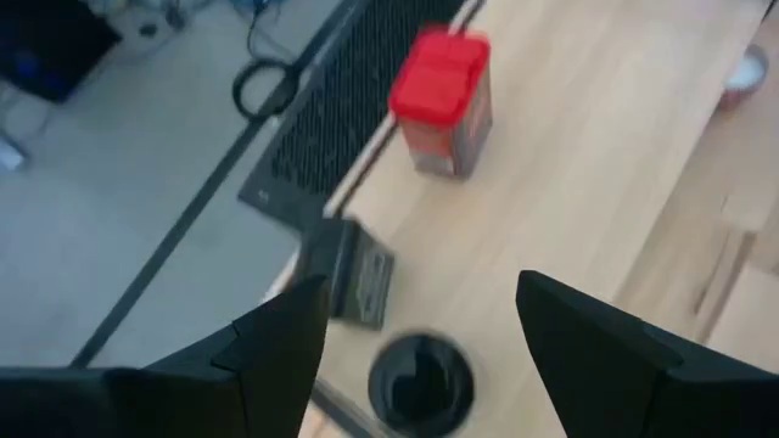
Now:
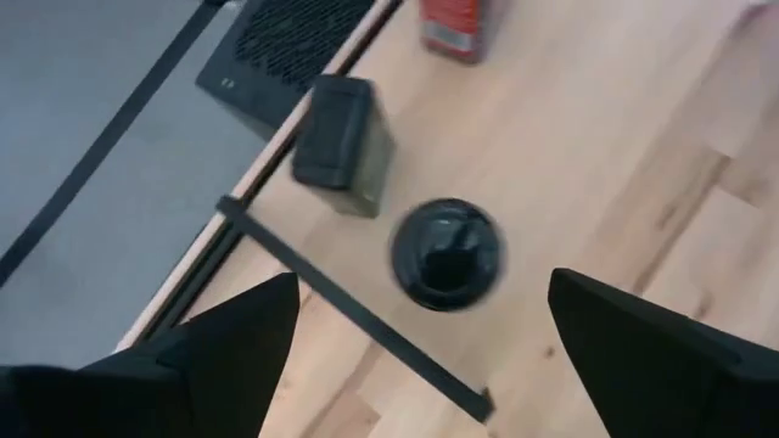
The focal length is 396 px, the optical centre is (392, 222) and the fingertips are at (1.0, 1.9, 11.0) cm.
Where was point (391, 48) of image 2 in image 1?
[387, 173]
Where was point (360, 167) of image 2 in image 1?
[354, 290]
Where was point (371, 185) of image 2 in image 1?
[369, 300]
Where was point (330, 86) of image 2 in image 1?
[321, 228]
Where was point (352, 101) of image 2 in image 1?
[340, 241]
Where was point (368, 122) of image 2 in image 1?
[357, 254]
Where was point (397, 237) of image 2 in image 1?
[373, 367]
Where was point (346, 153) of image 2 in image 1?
[337, 283]
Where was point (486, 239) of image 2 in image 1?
[454, 367]
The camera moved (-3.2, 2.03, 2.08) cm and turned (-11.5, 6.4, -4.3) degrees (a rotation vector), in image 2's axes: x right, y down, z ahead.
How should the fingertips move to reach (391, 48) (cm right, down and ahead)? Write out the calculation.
Same point in image 1: (387, 173)
Lens distortion: small
Without the rotation = (387, 173) rotated by (11.5, -6.4, 4.3) degrees = (348, 86)
Parallax in x = 348 - 391 = -43 px
Pixels from centre = 348 - 392 = -44 px
Depth = (focal length · move right - pixels from centre · move ahead) / parallax = (396 · (-3.2) - (-44) · 2.08) / (-43) = (-1267.2 - (-91.52)) / (-43) = -1175.68 / (-43) = 27.3 cm
Right of the camera ≈ -0.1 cm
Down from the camera ≈ -12.2 cm
From the fingertips = (right, down, depth) - fingertips = (-0.1, -12.2, 27.3) - (1.0, 1.9, 11.0) = (-1.1, -14.1, 16.3) cm
Would the fingertips close on that exact spot? no
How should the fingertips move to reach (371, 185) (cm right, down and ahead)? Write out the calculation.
Same point in image 1: (369, 300)
Lens distortion: small
Without the rotation = (369, 300) rotated by (11.5, -6.4, 4.3) degrees = (322, 216)
Parallax in x = 322 - 371 = -49 px
Pixels from centre = 322 - 392 = -70 px
Depth = (focal length · move right - pixels from centre · move ahead) / parallax = (396 · (-3.2) - (-70) · 2.08) / (-49) = (-1267.2 - (-145.6)) / (-49) = -1121.6 / (-49) = 22.9 cm
Right of the camera = (x - centre x) · depth / focal length = (371 - 392) · 22.9 / 396 = -1.2 cm
Down from the camera = (y - centre y) · depth / focal length = (185 - 222) · 22.9 / 396 = -2.1 cm
From the fingertips = (right, down, depth) - fingertips = (-1.2, -2.1, 22.9) - (1.0, 1.9, 11.0) = (-2.2, -4.0, 11.9) cm
Would the fingertips close on that exact spot? no
